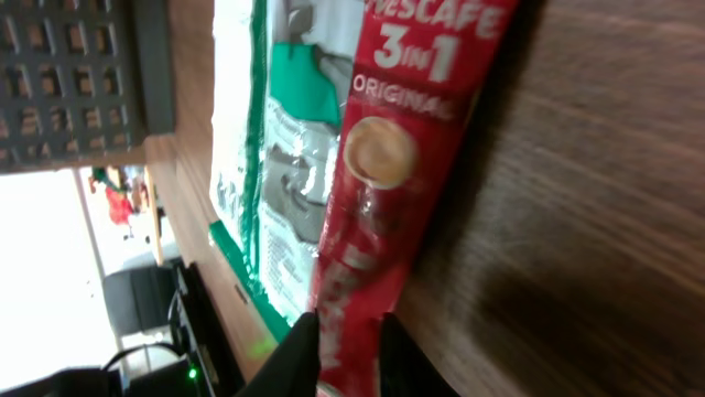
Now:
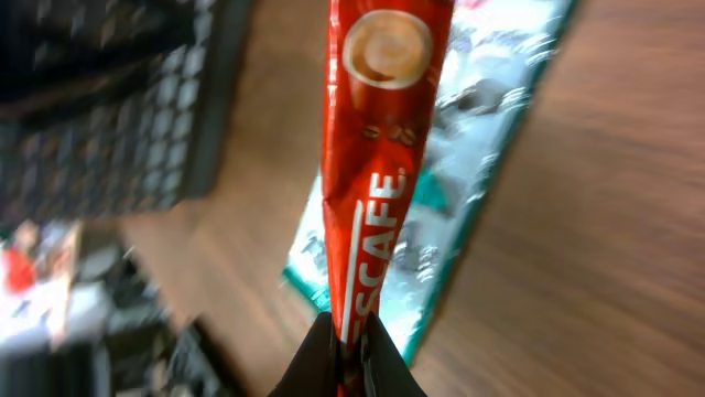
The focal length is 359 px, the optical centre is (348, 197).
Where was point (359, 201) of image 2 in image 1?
moved
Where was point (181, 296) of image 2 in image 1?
[181, 237]
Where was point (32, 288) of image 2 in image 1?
[130, 218]
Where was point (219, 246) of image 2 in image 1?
[189, 185]
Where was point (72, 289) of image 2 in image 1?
[159, 219]
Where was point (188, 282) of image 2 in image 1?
[182, 224]
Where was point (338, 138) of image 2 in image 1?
moved
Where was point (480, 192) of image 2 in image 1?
hidden
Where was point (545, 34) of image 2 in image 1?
out of view
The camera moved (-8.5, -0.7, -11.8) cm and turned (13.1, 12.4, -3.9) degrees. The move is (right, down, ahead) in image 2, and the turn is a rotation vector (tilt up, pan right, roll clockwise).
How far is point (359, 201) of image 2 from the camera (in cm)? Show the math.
Match in image 1: it moved, so can't triangulate
Estimated depth ≈ 7.7 cm
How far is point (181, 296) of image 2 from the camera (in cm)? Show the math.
Match in image 1: (181, 237)
Lens distortion: small
With the camera's turn undone = (181, 237) rotated by (-13.1, -12.4, 3.9) degrees = (54, 320)
Shift in x = 54 − 181 = -127 px
Pixels from centre = 54 − 348 = -294 px
Depth = (focal length × move right − pixels from centre × move ahead) / shift = (359 × (-8.5) − (-294) × (-11.8)) / (-127) = (-3051.5 − 3469.2) / (-127) = -6520.7 / (-127) = 51.3 cm
